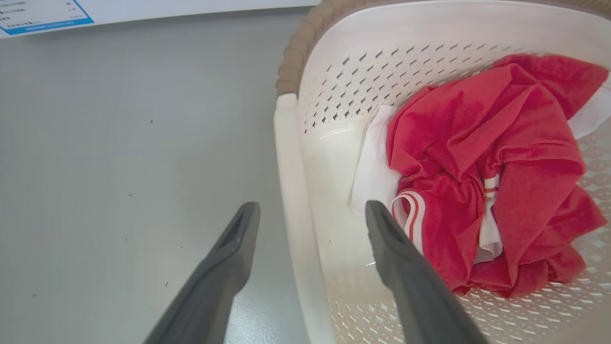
Which is the far one, the spot at [266, 28] or the spot at [501, 179]? The spot at [266, 28].
Where along the depth axis is the spot at [244, 81], counting from the camera? 26.4 centimetres.
what depth is the spot at [228, 103] at 25.9 centimetres.
How much distance separates the camera from the spot at [140, 148]? 24.1 centimetres.
i need the depth for the spot at [339, 169] 25.6 centimetres.
